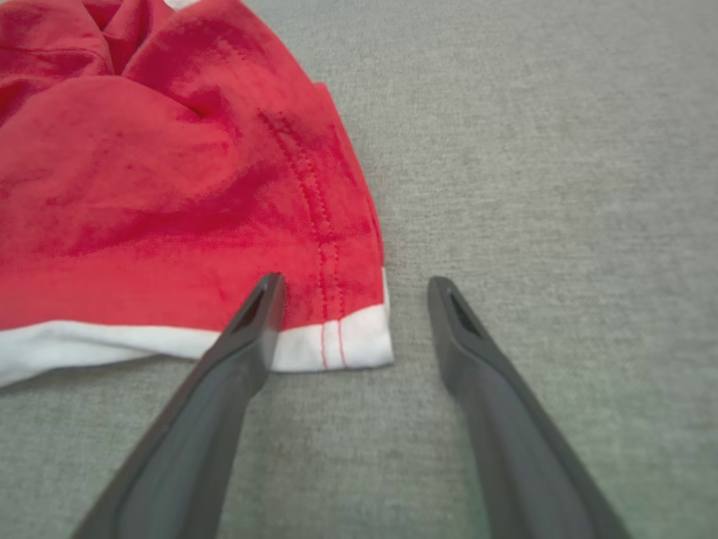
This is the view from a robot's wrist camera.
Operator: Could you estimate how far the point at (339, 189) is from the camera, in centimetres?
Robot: approx. 10.7 cm
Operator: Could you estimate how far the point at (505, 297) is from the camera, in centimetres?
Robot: approx. 9.1 cm
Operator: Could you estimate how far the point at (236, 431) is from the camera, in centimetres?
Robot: approx. 7.3 cm
